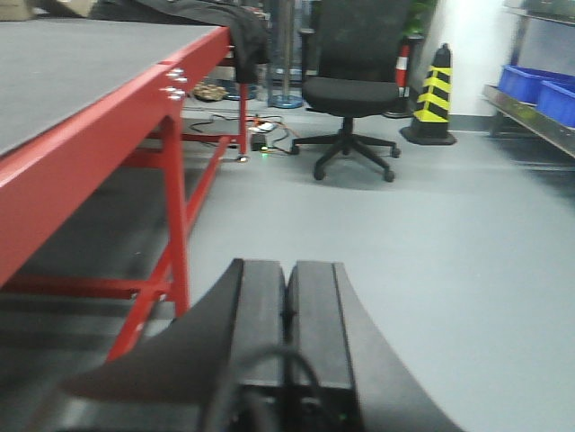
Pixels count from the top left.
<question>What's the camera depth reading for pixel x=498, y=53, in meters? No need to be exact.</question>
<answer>2.8 m</answer>
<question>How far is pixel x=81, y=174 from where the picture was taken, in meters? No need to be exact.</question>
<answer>0.6 m</answer>
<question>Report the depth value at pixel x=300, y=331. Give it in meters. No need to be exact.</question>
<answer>0.1 m</answer>
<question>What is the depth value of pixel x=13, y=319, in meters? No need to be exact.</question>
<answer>1.4 m</answer>
